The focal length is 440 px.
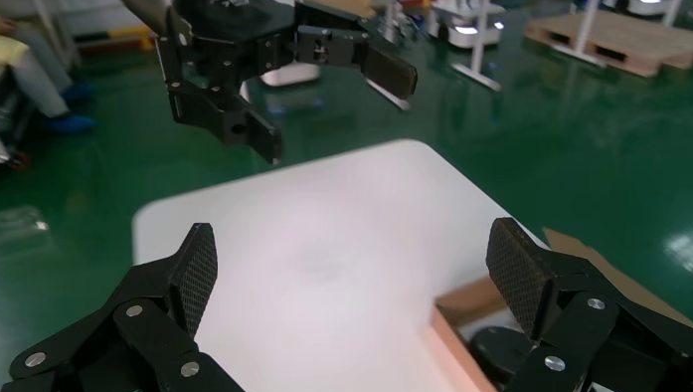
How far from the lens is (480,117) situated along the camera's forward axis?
244.4cm

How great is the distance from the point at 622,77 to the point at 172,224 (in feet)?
10.22

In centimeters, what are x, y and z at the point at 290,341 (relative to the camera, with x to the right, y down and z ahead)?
(-6.9, 17.8, 52.1)

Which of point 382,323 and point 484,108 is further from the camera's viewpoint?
point 484,108

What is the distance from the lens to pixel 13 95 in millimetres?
2117

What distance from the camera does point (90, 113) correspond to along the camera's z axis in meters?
2.61

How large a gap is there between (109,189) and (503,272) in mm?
2159

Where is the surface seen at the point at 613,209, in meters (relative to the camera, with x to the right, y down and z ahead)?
(1.086, 0.056, 1.812)

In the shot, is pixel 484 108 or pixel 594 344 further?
pixel 484 108

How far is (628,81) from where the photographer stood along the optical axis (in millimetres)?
2829

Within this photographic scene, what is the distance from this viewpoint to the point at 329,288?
591 mm

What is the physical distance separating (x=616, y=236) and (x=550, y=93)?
128.9 centimetres

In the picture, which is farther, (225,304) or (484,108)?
(484,108)

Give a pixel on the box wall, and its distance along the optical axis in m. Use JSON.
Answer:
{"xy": [460, 349], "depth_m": 0.492}

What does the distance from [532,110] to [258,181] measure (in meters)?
2.14

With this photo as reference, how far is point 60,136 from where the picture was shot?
237.8cm

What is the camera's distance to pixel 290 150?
221.0 cm

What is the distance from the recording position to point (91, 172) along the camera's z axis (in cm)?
208.6
